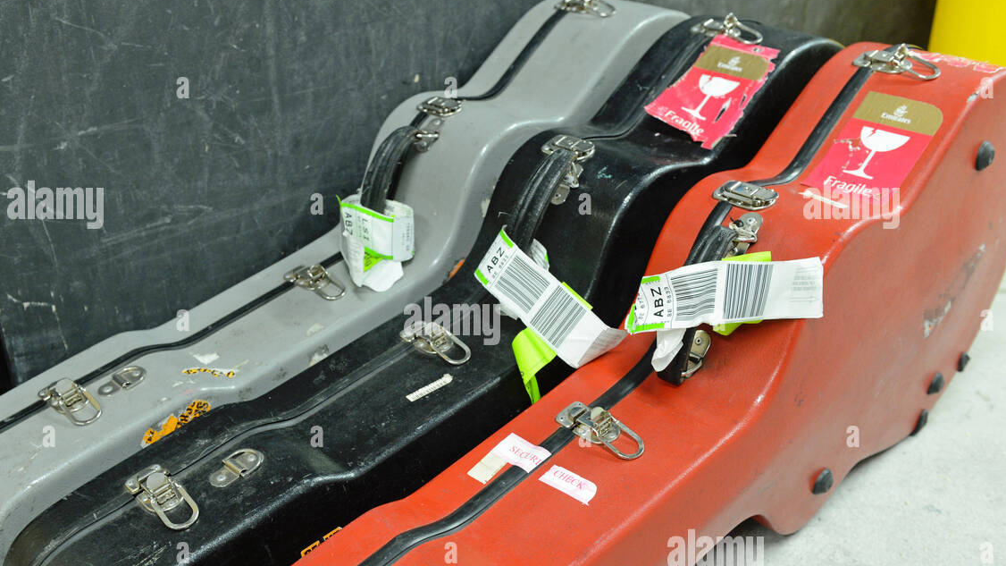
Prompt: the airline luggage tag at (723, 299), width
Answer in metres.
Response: 0.05 m.

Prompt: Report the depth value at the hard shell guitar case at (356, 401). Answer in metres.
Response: 1.34 m.

